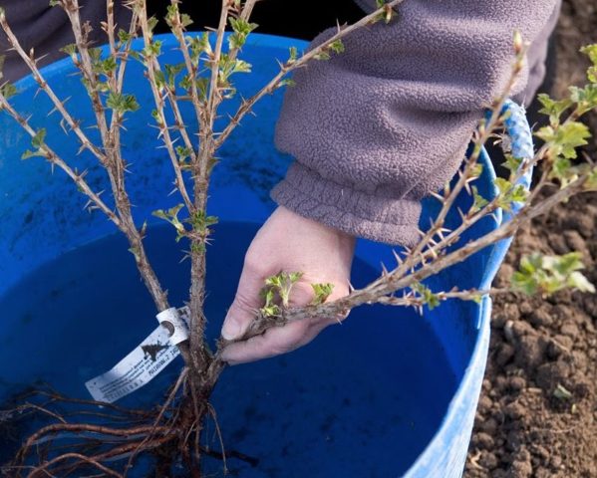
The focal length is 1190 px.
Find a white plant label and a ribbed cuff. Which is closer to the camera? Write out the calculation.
White plant label: pixel (138, 364), depth ≈ 110.6 cm
Ribbed cuff: pixel (348, 207), depth ≈ 94.6 cm
Compare the depths: 94.6 < 110.6
Closer to the camera: ribbed cuff
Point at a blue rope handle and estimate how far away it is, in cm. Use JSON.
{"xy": [517, 151], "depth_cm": 93.4}
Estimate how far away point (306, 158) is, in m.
0.95
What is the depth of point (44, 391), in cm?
118.6
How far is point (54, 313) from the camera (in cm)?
126.4
